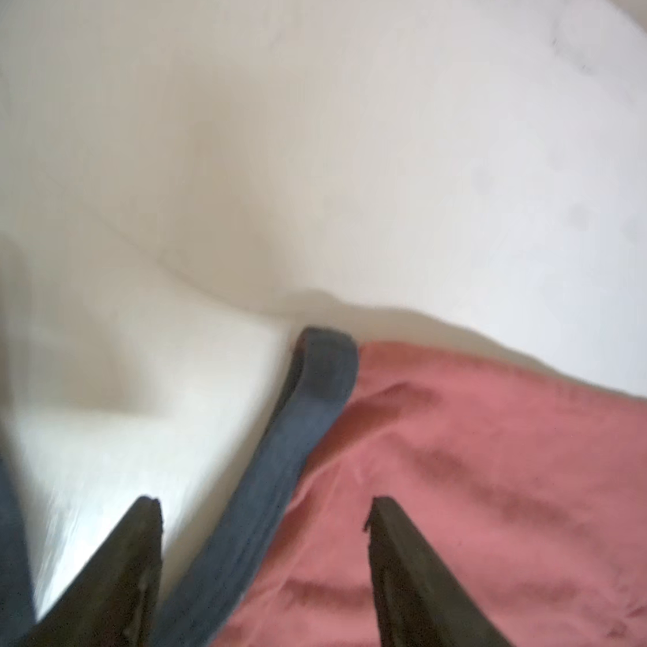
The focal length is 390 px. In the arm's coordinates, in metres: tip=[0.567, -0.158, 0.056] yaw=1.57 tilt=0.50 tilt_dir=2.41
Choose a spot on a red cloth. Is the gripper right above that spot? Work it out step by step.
Red cloth: pixel (620, 520)
Going straight down, the gripper lands at: (225, 454)
Gap right in the picture ≈ 0.205 m
Gap up in the picture ≈ -0.065 m
Picture right, in the arm's axes = (cos(yaw), sin(yaw)) = (cos(1.57), sin(1.57)) = (0.001, 1.000)
Picture up, in the arm's axes = (-sin(yaw), cos(yaw)) = (-1.000, 0.001)
Move = gap right · picture right + gap up · picture up = 0.205 · (0.001, 1.000) + (-0.065) · (-1.000, 0.001) = (0.065, 0.205) m
Goal = tip + move = (0.567, -0.158) + (0.065, 0.205) = (0.632, 0.047) m
Length of the move = √(0.065² + 0.205²) = 0.215 m
Lined up (within 0.02 m)? 0.215 ≥ 0.02, so no
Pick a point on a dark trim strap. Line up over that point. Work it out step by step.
Dark trim strap: pixel (208, 593)
Going straight down, the gripper lands at: (225, 454)
Gap right in the picture ≈ -0.009 m
Gap up in the picture ≈ -0.037 m
Picture right, in the arm's axes = (cos(yaw), sin(yaw)) = (cos(1.57), sin(1.57)) = (0.001, 1.000)
Picture up, in the arm's axes = (-sin(yaw), cos(yaw)) = (-1.000, 0.001)
Move = gap right · picture right + gap up · picture up = -0.009 · (0.001, 1.000) + (-0.037) · (-1.000, 0.001) = (0.037, -0.009) m
Goal = tip + move = (0.567, -0.158) + (0.037, -0.009) = (0.604, -0.167) m
Length of the move = √(0.037² + (-0.009)²) = 0.038 m
Lined up to begin with (within 0.02 m)? 0.038 ≥ 0.02, so no
